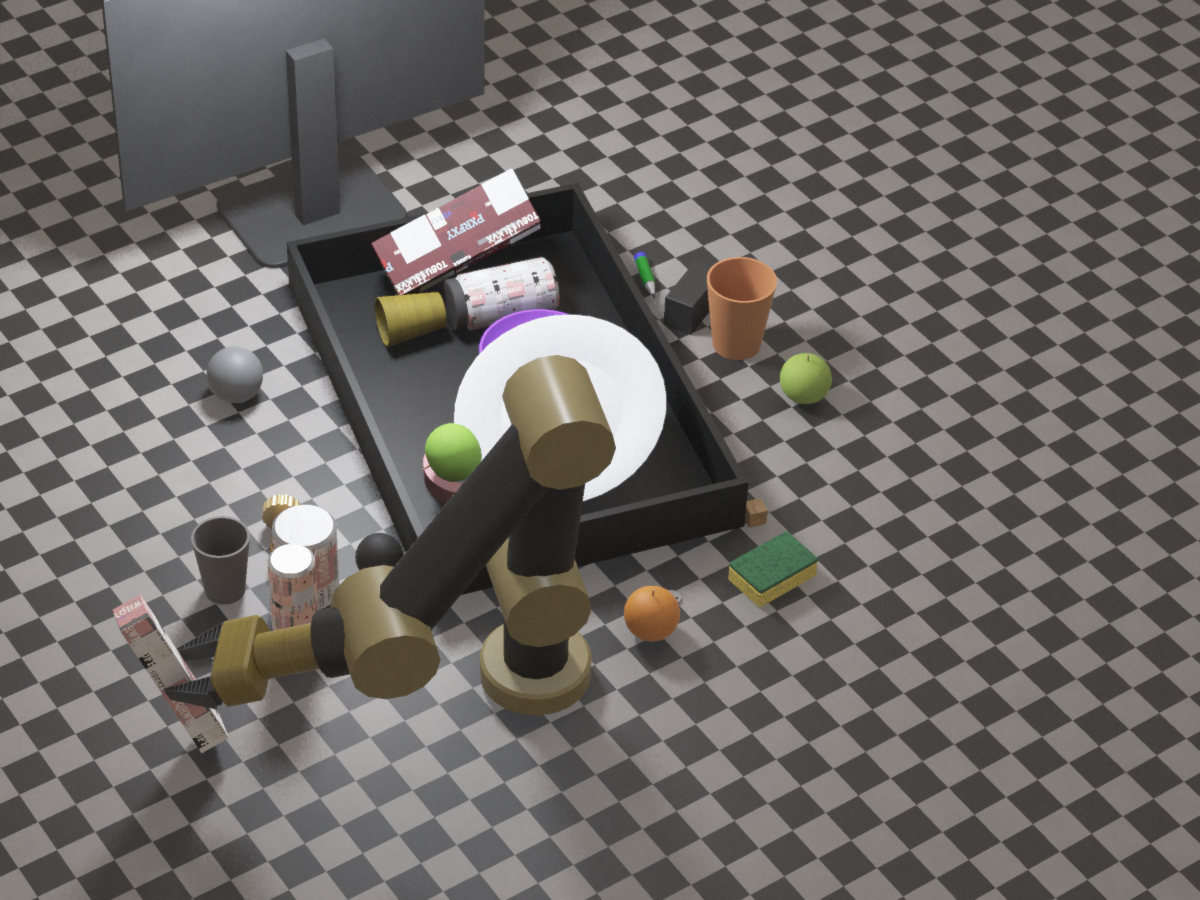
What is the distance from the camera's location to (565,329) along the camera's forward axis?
3.59 m

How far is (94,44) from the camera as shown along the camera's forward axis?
164.48 inches

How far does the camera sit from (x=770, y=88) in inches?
163.32

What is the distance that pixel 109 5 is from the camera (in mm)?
3522

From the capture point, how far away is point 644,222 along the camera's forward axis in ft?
12.87

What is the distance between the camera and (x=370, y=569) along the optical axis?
308.9cm

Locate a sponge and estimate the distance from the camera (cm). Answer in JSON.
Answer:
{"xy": [773, 569], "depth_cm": 341.5}

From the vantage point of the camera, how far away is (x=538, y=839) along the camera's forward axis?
3.15m

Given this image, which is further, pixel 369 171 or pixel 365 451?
pixel 369 171

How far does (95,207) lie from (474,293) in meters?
0.57

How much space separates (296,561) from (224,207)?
0.80m

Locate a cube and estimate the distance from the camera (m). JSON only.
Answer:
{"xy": [756, 513], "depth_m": 3.493}

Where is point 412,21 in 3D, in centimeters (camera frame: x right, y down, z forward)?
(-24.5, -55.9, 379.3)

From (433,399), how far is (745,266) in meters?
0.43

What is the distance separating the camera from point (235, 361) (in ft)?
11.79

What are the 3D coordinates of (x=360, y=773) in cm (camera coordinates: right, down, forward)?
(-26.5, 35.7, 321.1)

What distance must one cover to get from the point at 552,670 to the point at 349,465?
0.45 meters

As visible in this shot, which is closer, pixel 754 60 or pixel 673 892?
pixel 673 892

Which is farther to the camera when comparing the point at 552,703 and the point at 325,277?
the point at 325,277
